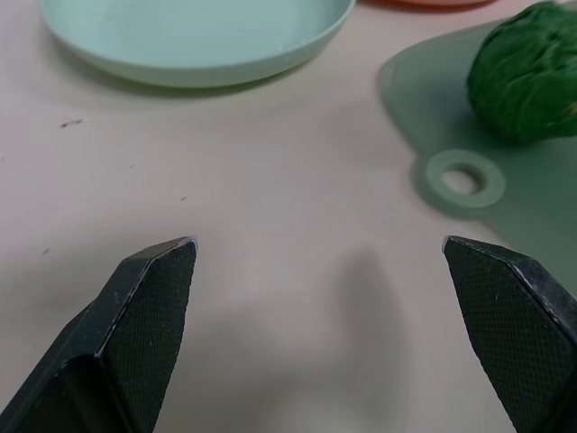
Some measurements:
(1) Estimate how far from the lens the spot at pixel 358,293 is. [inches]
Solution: 5.1 inches
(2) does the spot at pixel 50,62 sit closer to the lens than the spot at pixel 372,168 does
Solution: No
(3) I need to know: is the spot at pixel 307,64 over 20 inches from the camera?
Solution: No
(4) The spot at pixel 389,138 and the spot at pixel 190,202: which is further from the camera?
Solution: The spot at pixel 389,138
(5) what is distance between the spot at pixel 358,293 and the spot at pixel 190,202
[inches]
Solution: 3.0 inches
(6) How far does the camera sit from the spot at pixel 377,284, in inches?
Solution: 5.1 inches
